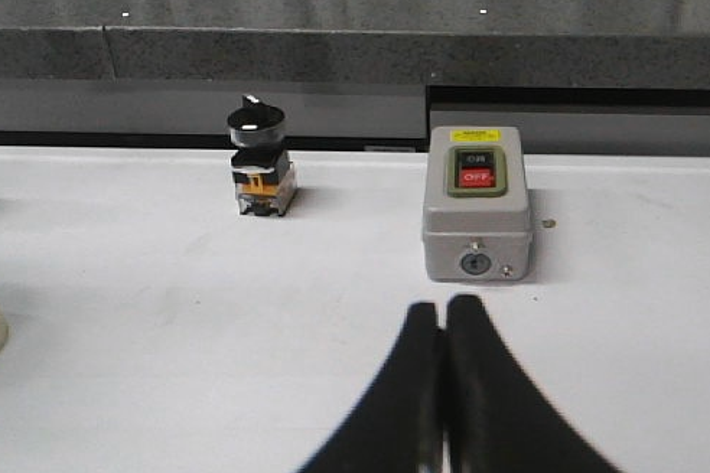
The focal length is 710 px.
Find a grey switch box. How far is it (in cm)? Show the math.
Position in the image: (476, 198)
Edge pixels: (424, 204), (528, 204)
Size in the image = 528 - 424 = 104 px
Real size ≈ 5.5 cm
Distance from the camera = focal length · real size / size in the image = 710 · 5.5 / 104 = 37.5 cm
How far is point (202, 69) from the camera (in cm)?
50.4
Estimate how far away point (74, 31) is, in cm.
49.5
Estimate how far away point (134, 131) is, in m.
0.547
